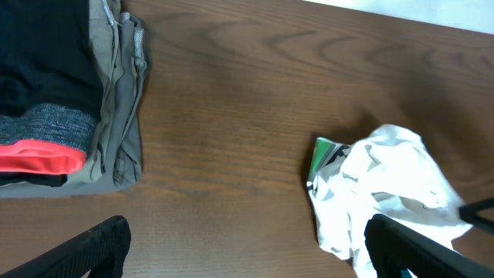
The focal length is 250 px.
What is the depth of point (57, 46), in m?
0.255
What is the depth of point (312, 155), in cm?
39.1
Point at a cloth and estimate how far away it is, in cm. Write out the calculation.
Position in the image: (376, 176)
Opposite edges: (315, 217), (445, 178)
Apparent size = sqrt((445 - 315)^2 + (217 - 178)^2) = 136 px
True size: about 18.4 cm
Distance = focal length * true size / apparent size = 250 * 18.4 / 136 = 33.8 cm
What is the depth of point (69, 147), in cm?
21.7
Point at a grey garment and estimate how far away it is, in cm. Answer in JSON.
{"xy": [122, 164], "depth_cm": 30.4}
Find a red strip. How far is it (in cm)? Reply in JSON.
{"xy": [33, 157], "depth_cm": 23.2}
